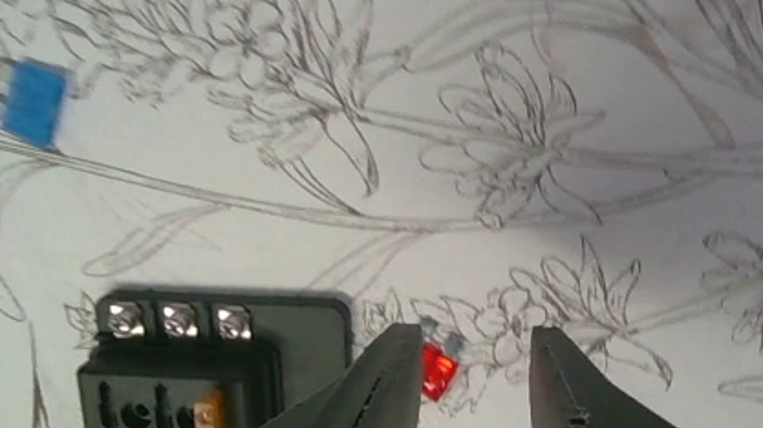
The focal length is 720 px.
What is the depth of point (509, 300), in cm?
19.6
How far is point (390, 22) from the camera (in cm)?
17.8
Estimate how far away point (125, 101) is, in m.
0.186
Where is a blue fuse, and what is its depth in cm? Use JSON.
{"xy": [33, 99], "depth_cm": 18.4}
